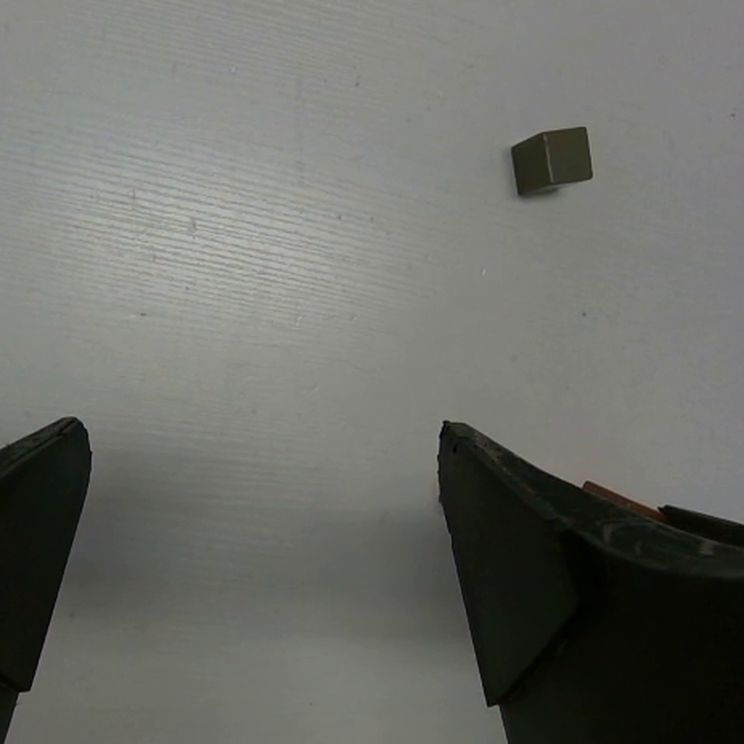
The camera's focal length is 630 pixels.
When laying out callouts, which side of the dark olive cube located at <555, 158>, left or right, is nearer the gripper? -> left
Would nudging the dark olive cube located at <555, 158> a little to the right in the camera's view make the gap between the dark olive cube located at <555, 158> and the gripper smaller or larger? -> larger
